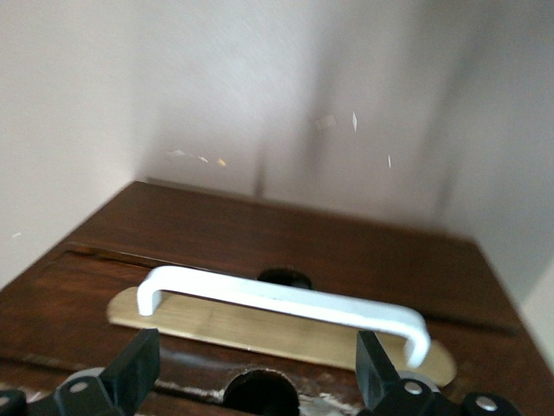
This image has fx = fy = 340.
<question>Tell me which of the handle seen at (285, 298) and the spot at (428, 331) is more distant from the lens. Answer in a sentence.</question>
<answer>The spot at (428, 331) is the farther one.</answer>
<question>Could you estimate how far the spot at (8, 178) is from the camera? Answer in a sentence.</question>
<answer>The depth is 14.1 in.</answer>
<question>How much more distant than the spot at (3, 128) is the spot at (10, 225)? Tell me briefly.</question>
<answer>About 2.6 in.</answer>
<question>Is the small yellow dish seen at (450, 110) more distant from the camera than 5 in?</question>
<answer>I can't find the small yellow dish in this picture.</answer>
